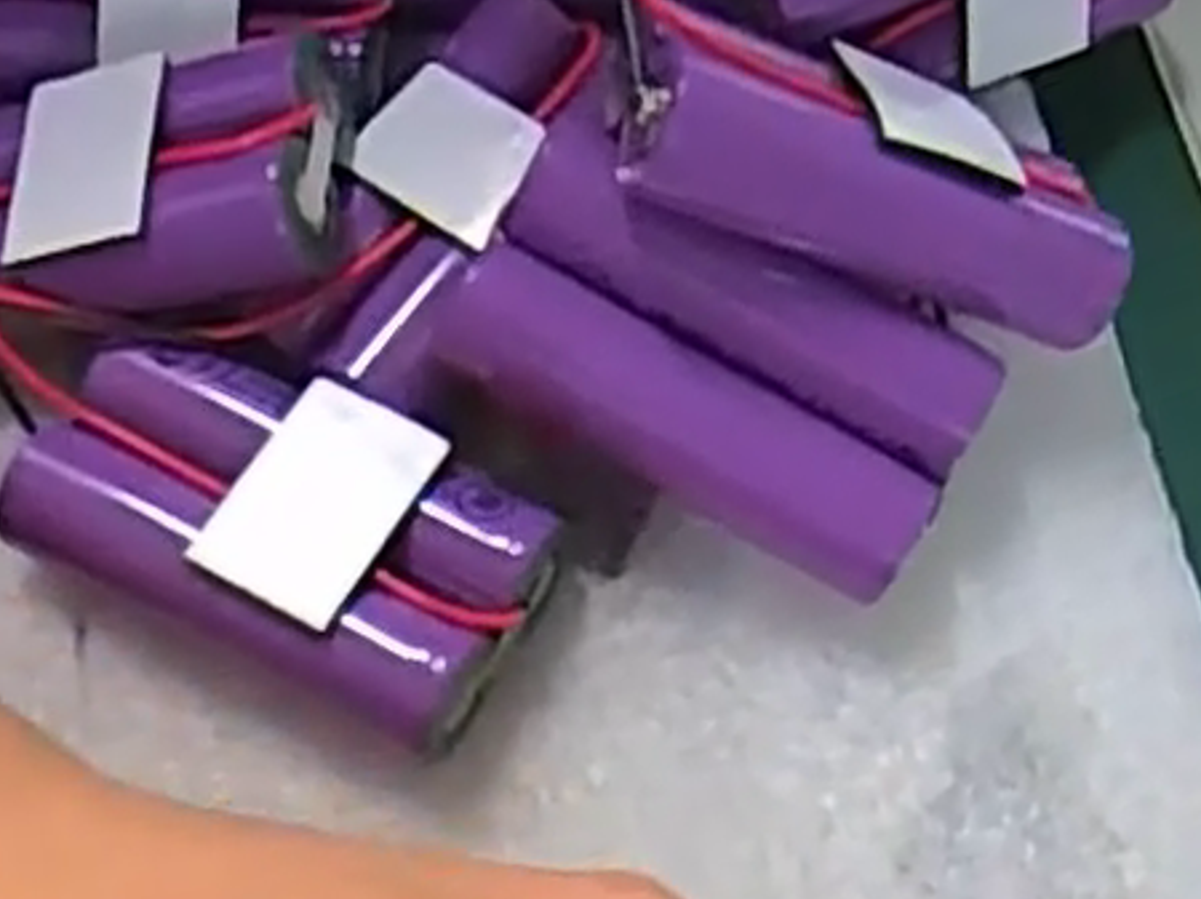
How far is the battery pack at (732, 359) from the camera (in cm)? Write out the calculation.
Edge pixels: (499, 237), (938, 505)
Real size ≈ 6.7 cm
Apparent size = √((938 − 499)² + (505 − 237)²) = 514 px
Focal length ≈ 1920 px
Depth = focal length × real size ÷ apparent size = 1920 × 6.7 ÷ 514 = 25.0 cm
